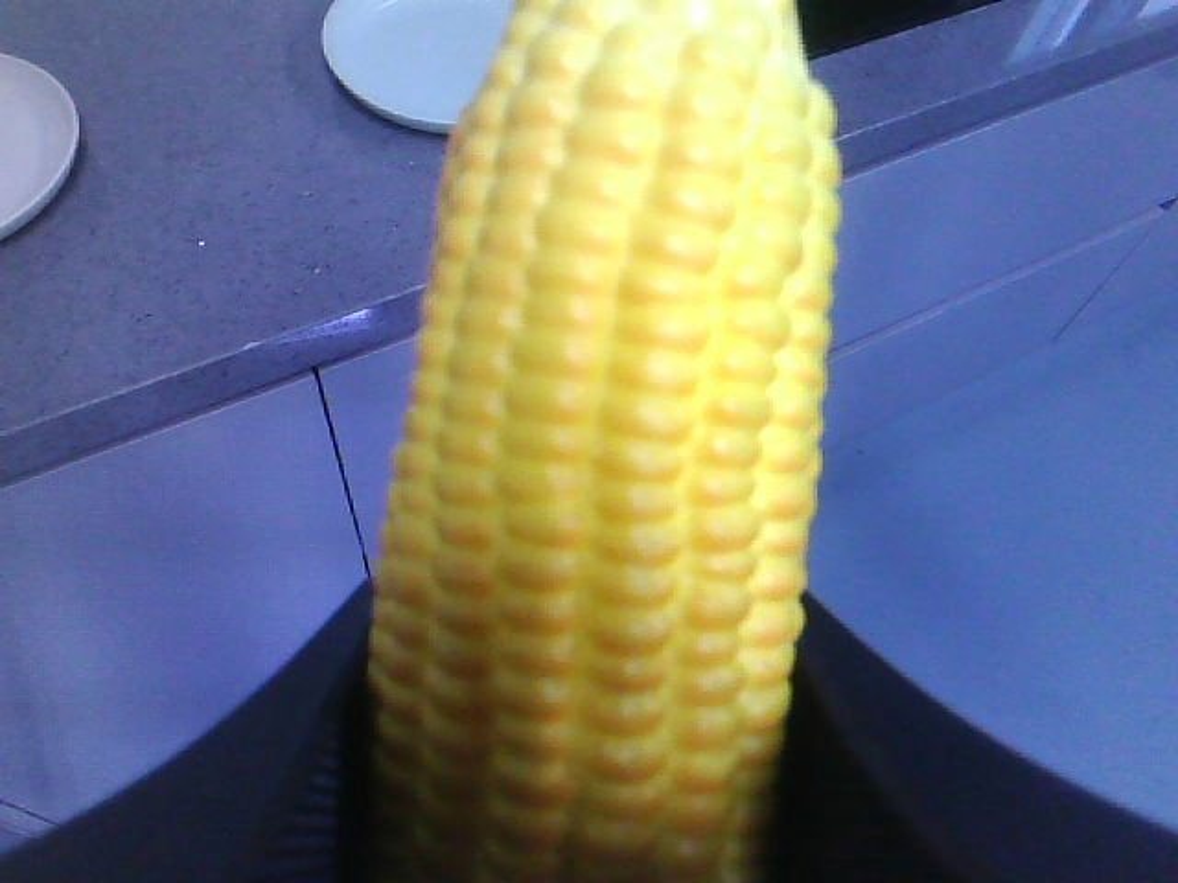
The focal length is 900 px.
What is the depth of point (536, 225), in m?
0.087
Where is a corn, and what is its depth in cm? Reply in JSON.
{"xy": [591, 580], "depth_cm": 8.4}
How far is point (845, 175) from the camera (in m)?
0.752
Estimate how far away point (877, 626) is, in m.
1.390
